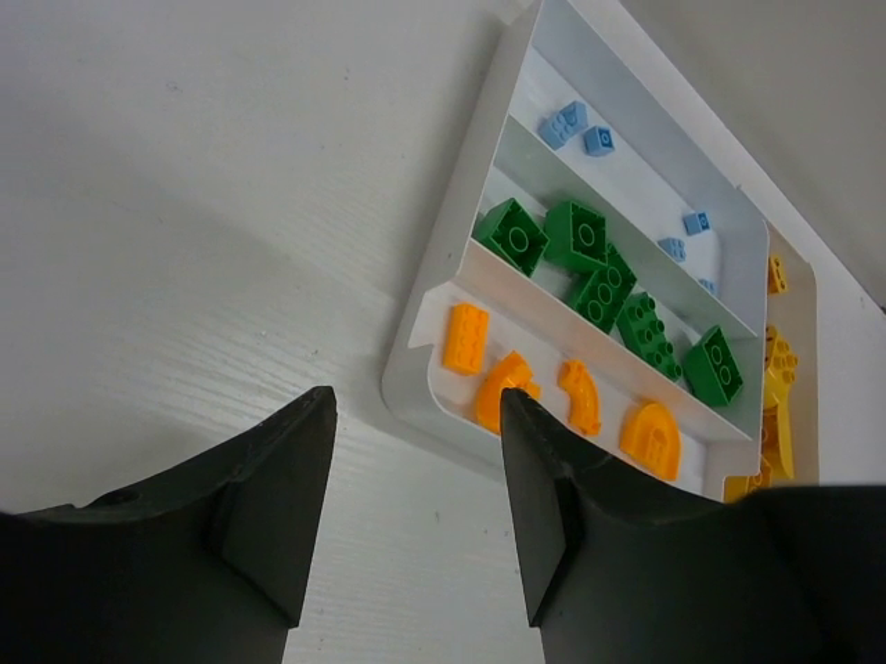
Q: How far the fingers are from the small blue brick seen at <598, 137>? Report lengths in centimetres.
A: About 27.4 cm
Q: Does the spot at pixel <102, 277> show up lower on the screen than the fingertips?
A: No
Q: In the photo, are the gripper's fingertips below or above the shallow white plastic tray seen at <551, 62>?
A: Below
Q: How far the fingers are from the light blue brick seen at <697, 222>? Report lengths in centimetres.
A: About 34.8 cm
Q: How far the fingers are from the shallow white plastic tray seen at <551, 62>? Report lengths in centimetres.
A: About 29.3 cm
